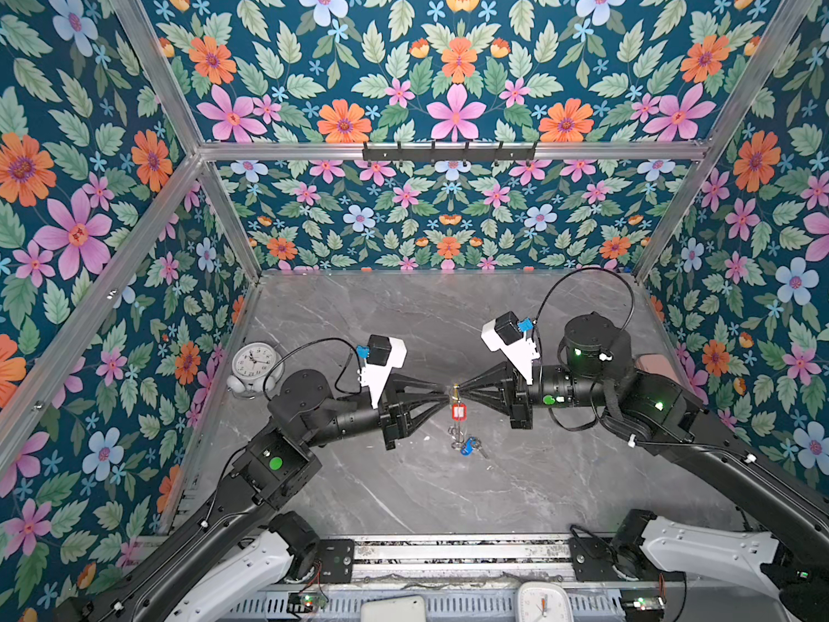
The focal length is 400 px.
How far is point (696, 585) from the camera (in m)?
0.730
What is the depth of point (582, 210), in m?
1.109
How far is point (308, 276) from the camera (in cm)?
123.9
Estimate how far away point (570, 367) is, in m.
0.506
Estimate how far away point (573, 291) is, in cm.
119.1
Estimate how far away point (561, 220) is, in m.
1.130
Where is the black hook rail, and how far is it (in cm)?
(431, 155), 93.3 cm
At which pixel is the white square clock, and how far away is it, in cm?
(537, 601), 69.2 cm
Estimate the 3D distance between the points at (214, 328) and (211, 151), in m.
0.440
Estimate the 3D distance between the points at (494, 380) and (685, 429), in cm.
22.0
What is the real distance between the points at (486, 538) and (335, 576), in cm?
28.8
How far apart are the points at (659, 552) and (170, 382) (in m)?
0.988
